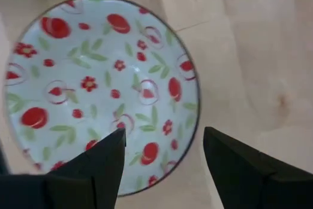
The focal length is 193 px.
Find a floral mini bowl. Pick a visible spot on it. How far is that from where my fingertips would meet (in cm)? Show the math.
Where the fingertips would meet: pixel (161, 135), depth: about 10.9 cm
Floral mini bowl: pixel (102, 82), depth: about 16.0 cm
Forward = object depth - fingertip depth = 16.0 - 10.9 = 5.1 cm
Right of the fingertips: about -4.4 cm
Down from the fingertips: about -3.5 cm
Straight-line distance = sqrt(forward^2 + right^2 + down^2) = sqrt(5.1^2 + (-4.4)^2 + (-3.5)^2) = 7.6 cm
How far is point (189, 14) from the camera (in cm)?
14.5
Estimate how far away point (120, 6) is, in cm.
10.5
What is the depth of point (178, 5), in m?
0.14
